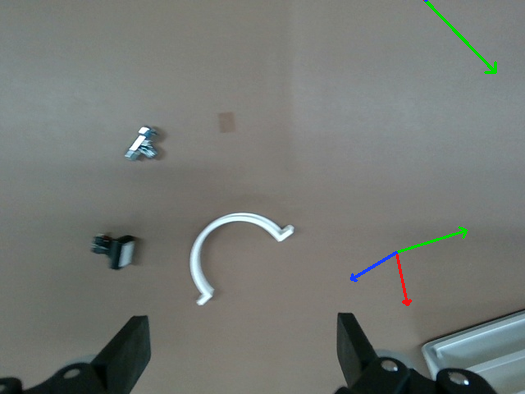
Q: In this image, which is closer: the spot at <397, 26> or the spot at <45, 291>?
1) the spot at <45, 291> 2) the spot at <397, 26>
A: 2
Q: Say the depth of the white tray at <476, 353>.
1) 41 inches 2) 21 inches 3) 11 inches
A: 2
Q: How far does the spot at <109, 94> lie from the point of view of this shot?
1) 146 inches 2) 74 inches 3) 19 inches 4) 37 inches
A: 3
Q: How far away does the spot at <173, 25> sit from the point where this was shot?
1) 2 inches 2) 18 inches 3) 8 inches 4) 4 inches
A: 2
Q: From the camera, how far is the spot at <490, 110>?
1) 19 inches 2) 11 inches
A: 1
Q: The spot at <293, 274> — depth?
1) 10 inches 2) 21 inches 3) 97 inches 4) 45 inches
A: 2
